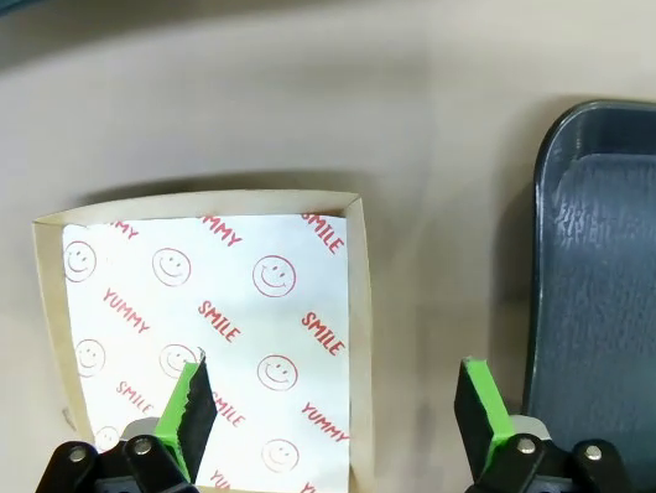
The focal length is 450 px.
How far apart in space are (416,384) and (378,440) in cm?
3.4

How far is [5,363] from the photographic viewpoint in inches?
8.07

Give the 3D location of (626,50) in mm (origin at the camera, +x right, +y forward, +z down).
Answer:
(131, 152, -86)

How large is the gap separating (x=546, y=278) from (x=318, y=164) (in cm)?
10.3

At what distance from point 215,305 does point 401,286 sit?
0.253ft

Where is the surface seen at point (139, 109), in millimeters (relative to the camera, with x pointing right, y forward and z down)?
(-80, 173, -58)

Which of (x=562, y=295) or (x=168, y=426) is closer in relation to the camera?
(x=168, y=426)

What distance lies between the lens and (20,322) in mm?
198

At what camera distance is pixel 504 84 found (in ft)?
0.53

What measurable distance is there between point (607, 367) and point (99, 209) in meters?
0.23

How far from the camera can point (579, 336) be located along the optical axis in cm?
17.2

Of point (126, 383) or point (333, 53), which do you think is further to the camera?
point (126, 383)

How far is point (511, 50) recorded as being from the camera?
0.519 feet

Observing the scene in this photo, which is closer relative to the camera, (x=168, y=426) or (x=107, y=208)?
(x=168, y=426)

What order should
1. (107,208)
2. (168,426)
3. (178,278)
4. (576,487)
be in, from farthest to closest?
(178,278) → (107,208) → (168,426) → (576,487)

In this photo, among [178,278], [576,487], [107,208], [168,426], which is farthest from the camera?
[178,278]

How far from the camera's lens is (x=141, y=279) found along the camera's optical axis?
0.18 m

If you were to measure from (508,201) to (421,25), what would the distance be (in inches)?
3.06

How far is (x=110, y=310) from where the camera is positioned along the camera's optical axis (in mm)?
184

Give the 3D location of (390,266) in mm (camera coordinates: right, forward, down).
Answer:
(25, 178, 8)

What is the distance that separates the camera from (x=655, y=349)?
17.0cm

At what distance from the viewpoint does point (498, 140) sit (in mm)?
165

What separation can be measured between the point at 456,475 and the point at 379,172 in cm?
14.9
